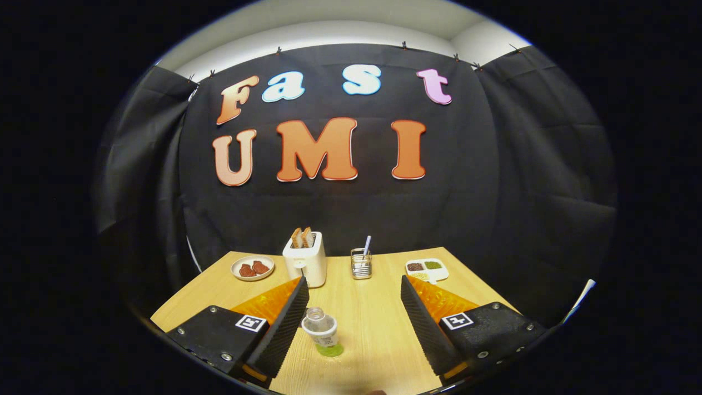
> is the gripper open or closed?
the gripper is open, with its two jaws apart.
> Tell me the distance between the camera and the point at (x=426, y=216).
77.6 centimeters
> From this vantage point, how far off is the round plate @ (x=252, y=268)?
61.6 centimeters
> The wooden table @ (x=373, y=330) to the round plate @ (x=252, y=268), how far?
54.5 centimeters
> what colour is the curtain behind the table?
black
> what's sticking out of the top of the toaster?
slices of bread
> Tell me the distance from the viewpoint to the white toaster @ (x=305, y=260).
50.7 centimeters
